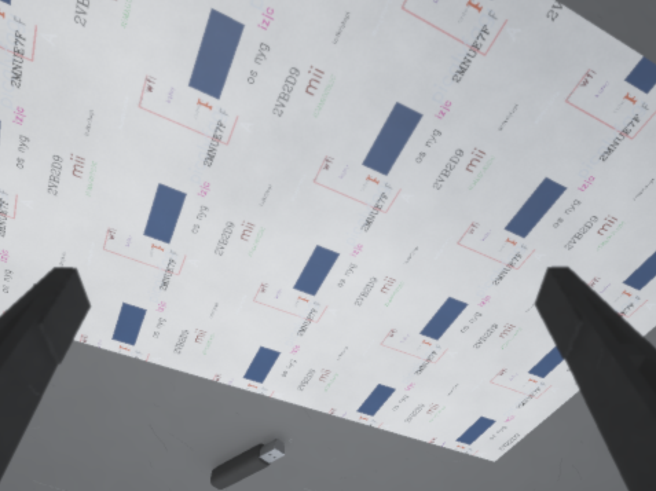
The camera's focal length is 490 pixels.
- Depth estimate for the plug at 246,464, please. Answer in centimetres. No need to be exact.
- 27 centimetres or so.
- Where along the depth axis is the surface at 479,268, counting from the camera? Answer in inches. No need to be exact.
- It's roughly 8 inches from the lens.
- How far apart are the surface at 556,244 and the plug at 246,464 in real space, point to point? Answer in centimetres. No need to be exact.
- Around 20 centimetres, point to point.
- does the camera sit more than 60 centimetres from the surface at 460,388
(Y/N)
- N.
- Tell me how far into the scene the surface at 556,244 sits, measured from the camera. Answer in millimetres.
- It's roughly 202 millimetres from the lens.
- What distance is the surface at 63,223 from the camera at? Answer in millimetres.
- Looks like 197 millimetres.
